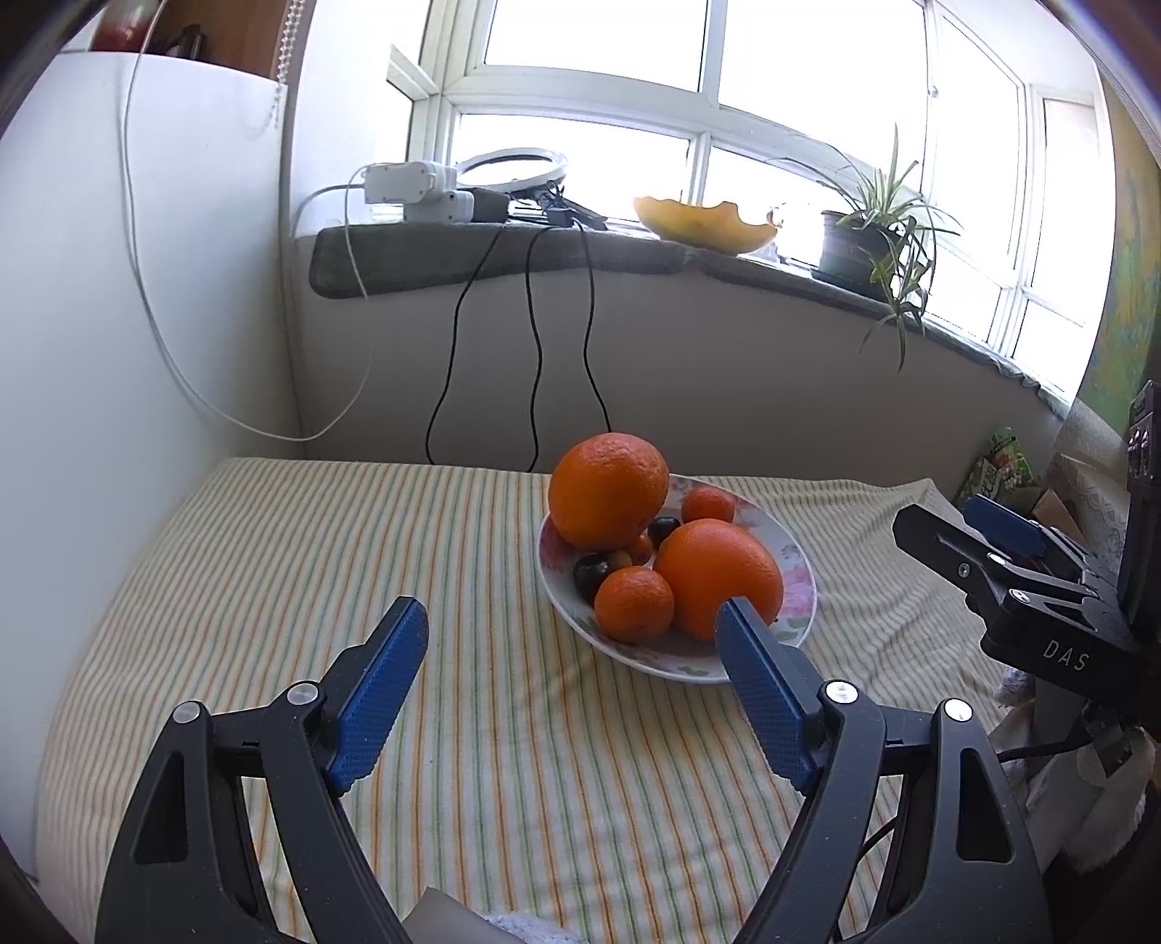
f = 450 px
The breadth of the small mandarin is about 39 millimetres.
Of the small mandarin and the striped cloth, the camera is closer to the small mandarin.
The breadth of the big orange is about 61 millimetres.
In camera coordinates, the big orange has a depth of 233 millimetres.
